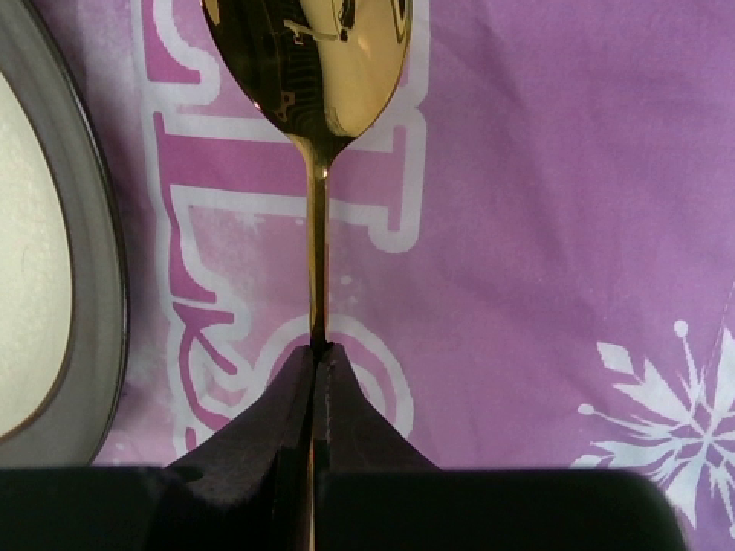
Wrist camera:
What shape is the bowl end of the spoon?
A rounded oval
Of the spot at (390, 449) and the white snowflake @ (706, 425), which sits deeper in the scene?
white snowflake @ (706, 425)
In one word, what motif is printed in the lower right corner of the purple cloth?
Snowflake
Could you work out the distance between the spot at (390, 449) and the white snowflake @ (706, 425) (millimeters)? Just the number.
113
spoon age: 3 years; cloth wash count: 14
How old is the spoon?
3 years
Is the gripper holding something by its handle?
Yes, the gripper is holding it by the handle.
